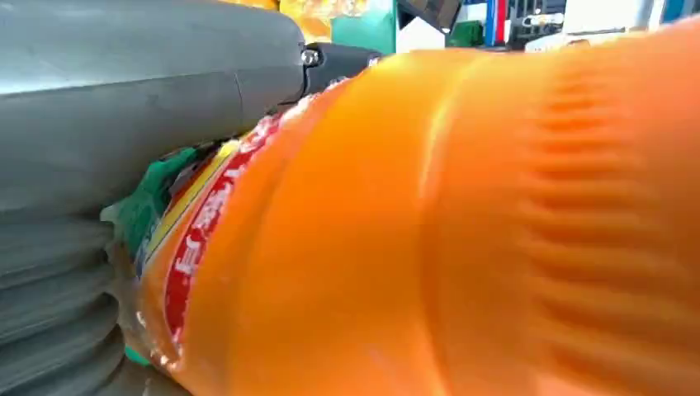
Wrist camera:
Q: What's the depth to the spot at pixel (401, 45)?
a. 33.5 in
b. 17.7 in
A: a. 33.5 in
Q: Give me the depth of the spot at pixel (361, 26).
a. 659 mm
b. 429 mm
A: a. 659 mm
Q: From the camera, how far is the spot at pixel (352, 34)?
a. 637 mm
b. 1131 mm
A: a. 637 mm
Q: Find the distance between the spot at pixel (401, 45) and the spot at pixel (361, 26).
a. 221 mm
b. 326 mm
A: a. 221 mm
